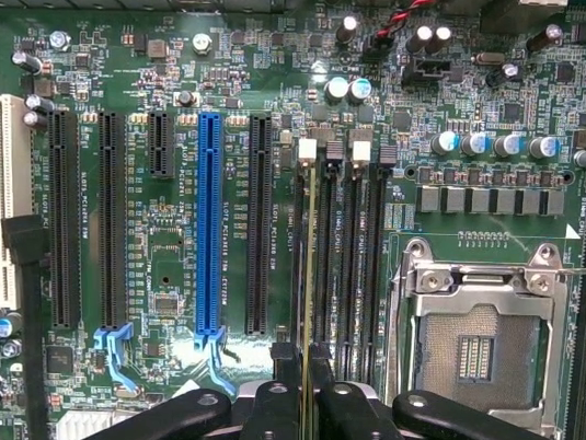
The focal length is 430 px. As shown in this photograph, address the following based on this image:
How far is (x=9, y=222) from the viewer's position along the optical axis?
0.519ft

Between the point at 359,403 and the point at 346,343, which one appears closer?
the point at 359,403

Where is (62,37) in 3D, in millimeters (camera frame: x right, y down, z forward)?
(-95, -76, 174)

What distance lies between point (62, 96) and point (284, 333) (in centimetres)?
13.9

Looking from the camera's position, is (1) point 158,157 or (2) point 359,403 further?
(1) point 158,157

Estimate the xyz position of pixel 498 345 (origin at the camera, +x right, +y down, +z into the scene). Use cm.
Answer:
(9.0, 5.5, 19.1)

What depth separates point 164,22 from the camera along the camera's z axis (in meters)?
0.176

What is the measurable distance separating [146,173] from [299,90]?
7.4cm

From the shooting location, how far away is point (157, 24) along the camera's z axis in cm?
17.6

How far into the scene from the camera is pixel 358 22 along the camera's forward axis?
179 mm

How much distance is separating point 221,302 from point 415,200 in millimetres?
94

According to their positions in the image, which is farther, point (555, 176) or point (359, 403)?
point (555, 176)

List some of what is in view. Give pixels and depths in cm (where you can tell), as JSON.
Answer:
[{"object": "CPU socket", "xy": [477, 355], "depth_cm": 19.1}, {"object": "ram", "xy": [308, 286]}]

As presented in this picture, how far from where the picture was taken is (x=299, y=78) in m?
0.181

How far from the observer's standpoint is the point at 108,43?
0.176 metres

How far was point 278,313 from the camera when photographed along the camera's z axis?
188 millimetres

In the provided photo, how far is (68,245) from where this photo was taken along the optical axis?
17.8 centimetres

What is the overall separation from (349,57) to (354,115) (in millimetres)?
24
